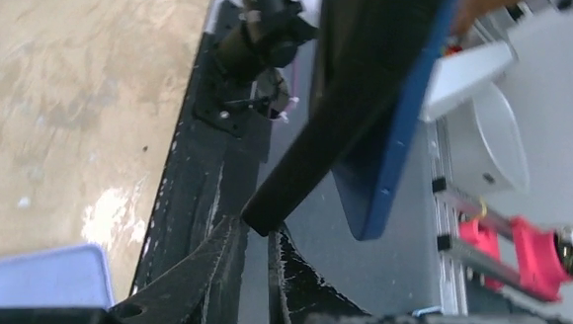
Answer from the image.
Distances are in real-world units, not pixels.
Input: Tell me how far it is between pixel 147,57 and pixel 5,285.
Output: Around 270 millimeters.
Input: Estimate, in the real 3D scene, the distance from pixel 180,145 to pixel 96,70.
Output: Around 114 millimeters.
Input: Pixel 226,27 to pixel 111,103, how far?
Output: Around 208 millimeters.
Input: Figure out whether pixel 147,57 or pixel 226,27 is nearer the camera.
Output: Pixel 147,57.
Input: Could you estimate how far pixel 5,285 is from the camera?
Output: Around 312 millimeters.
Input: pixel 96,70 vs pixel 489,188, which is further away
Output: Pixel 489,188.
Input: distance from camera to pixel 180,145?
Output: Around 460 millimeters.
